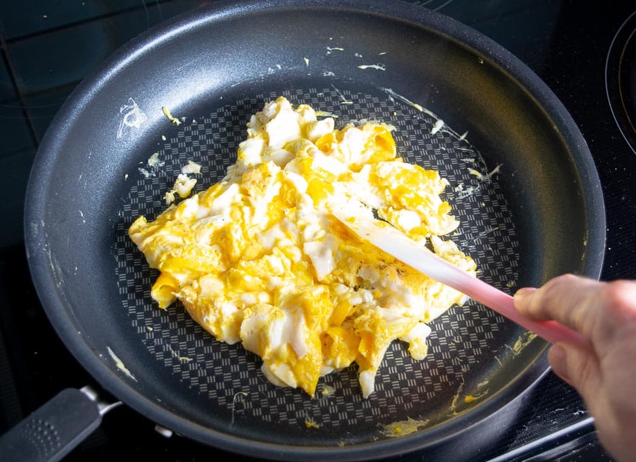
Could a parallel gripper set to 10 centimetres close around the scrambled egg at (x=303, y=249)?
no

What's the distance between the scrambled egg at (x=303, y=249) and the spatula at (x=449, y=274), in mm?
74 millimetres

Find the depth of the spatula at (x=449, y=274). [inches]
16.1 inches

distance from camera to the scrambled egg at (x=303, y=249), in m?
0.444 metres

